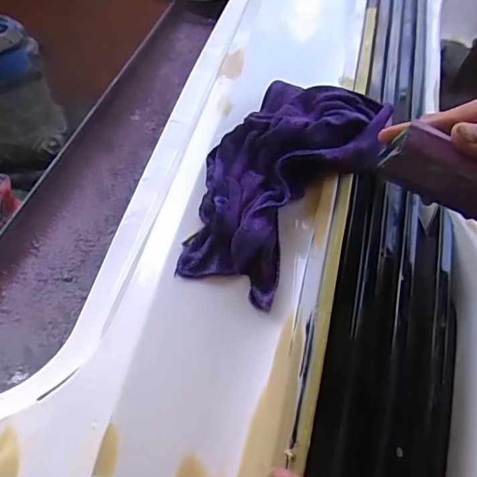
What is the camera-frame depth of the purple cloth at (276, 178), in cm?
46.4
